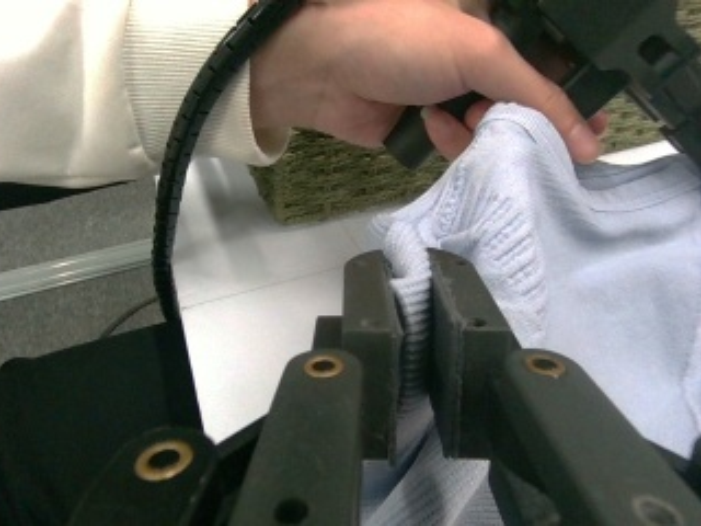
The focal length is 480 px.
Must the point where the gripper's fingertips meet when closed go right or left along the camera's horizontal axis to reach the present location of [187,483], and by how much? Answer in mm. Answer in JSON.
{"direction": "left", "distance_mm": 29}

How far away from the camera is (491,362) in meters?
0.077

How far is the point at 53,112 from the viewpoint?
213 mm

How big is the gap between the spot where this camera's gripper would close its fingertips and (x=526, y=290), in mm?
31

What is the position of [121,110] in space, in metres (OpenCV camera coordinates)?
(-0.101, -0.068, 0.212)

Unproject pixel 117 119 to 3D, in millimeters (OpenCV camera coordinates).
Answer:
(-104, -64, 215)

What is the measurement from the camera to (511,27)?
19.1cm

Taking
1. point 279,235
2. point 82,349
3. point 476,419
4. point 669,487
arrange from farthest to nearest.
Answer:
point 82,349
point 279,235
point 476,419
point 669,487

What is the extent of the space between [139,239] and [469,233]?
128.8 cm

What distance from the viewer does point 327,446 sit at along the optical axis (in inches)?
2.18

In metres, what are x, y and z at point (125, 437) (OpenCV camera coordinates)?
(-0.129, 0.100, 0.276)

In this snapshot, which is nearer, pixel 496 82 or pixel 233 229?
pixel 496 82

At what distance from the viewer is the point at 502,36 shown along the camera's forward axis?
17.5 centimetres

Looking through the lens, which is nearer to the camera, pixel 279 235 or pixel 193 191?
pixel 279 235

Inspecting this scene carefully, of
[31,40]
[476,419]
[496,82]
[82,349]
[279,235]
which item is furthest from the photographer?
[82,349]

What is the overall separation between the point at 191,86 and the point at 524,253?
148 millimetres

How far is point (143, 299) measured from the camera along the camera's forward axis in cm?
112.6

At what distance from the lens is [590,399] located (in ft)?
0.202

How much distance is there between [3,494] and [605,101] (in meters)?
0.338

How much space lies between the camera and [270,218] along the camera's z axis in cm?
31.2

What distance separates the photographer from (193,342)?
0.240 metres

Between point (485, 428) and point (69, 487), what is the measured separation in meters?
0.263

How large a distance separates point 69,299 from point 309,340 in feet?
3.551

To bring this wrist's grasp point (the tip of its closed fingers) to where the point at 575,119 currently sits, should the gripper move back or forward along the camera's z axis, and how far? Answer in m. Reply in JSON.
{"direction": "forward", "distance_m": 0.068}

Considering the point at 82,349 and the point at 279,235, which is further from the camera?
the point at 82,349

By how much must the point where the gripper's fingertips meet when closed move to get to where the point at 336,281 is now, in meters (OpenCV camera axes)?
(-0.019, 0.004, 0.161)

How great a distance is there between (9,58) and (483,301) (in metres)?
0.220
